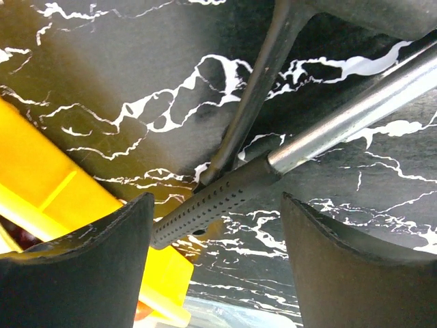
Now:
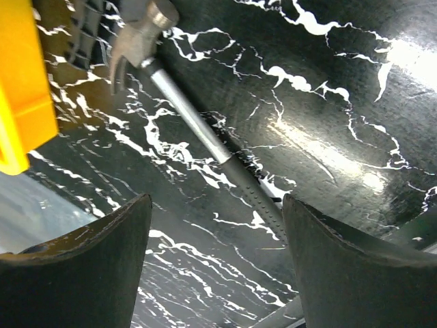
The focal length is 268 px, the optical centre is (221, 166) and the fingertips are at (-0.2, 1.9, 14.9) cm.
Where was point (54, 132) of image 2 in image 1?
[191, 265]
